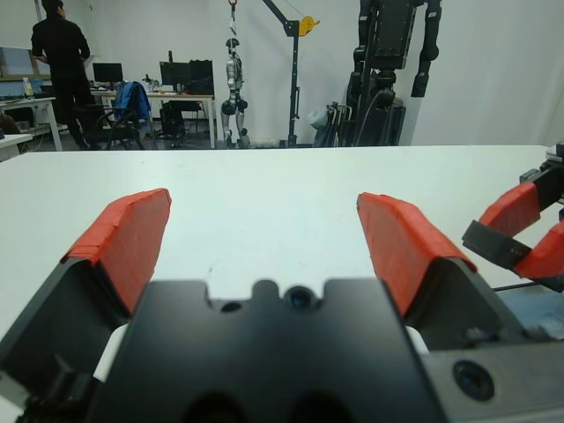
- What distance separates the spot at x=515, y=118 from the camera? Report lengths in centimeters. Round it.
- 221 centimeters
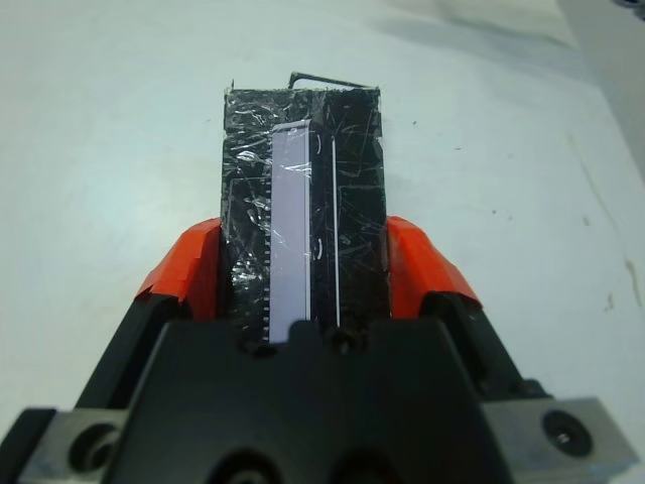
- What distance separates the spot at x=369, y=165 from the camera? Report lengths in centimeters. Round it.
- 12 centimeters
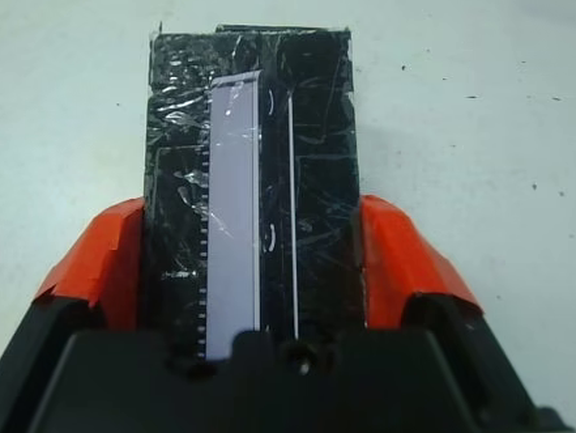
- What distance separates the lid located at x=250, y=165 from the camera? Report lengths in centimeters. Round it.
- 11 centimeters
